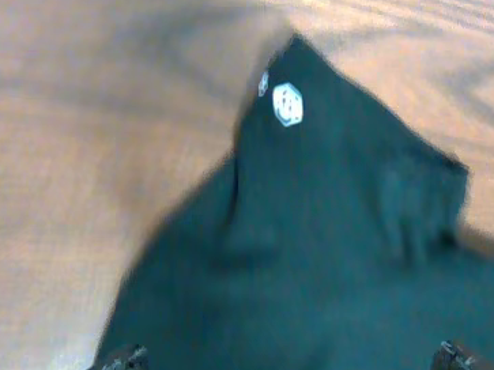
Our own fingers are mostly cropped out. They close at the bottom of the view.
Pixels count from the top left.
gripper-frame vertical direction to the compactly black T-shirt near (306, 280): down
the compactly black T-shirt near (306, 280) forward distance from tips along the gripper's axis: 14 cm
